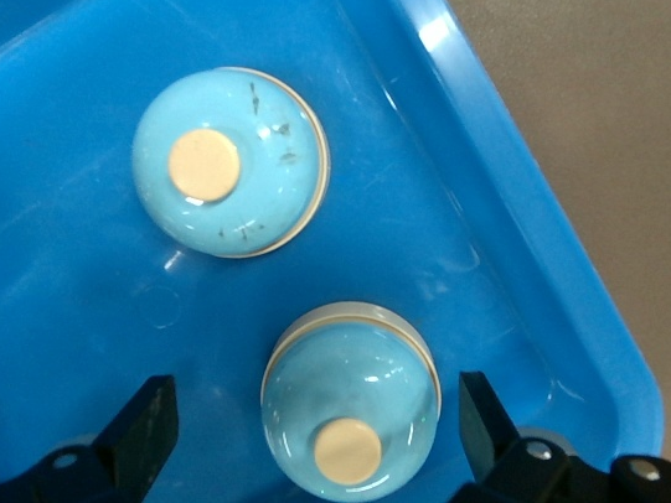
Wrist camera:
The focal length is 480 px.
For the fingers to line up with the light-blue bell at pixel (349, 410), the hand should shift 1.1 cm right.
